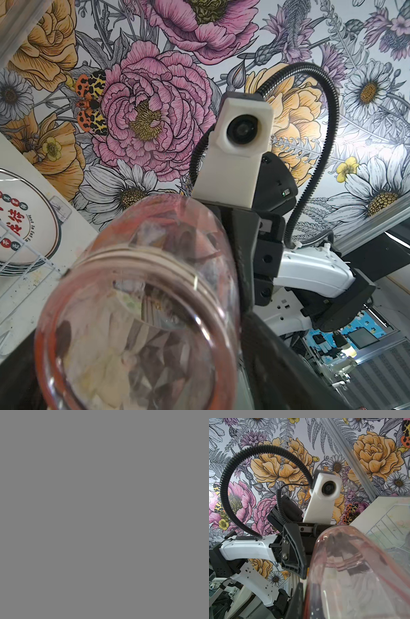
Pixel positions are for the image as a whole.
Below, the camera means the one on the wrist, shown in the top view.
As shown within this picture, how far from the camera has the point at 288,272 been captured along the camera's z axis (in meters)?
0.389

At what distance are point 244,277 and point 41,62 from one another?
69.4cm

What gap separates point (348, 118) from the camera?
28.22 inches

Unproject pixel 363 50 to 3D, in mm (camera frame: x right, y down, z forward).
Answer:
(377, -359, 660)

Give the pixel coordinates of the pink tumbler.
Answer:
[135, 319]

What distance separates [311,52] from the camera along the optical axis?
0.637 m

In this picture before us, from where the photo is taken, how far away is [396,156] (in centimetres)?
78.4

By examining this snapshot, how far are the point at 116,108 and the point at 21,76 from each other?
0.262 meters

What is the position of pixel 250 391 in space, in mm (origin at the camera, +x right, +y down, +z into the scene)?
(17, 71, 103)

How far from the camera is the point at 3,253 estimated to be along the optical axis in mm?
303

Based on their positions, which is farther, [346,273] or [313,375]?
[346,273]

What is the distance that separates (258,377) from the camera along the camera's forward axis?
9.1 cm

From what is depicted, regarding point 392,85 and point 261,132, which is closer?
point 261,132

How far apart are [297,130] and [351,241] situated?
1.233 ft

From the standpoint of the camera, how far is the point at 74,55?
52.1 cm

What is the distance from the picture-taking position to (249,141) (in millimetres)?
171

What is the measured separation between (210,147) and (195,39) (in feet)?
1.716
